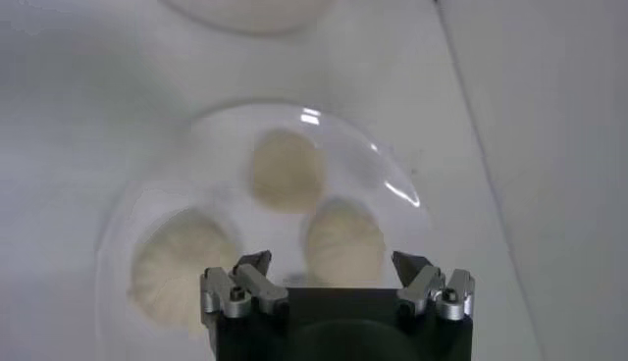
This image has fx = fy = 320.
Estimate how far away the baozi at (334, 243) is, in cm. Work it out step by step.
True span ≈ 8.7 cm
Endpoints: (304, 243), (385, 243)
Span in the image = 385 - 304 = 81 px
Distance from the camera = focal length × true span / span in the image = 320 × 8.7 / 81 = 34.4 cm
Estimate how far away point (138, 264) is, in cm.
26.1
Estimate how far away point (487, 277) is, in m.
0.368
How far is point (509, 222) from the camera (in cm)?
39.6
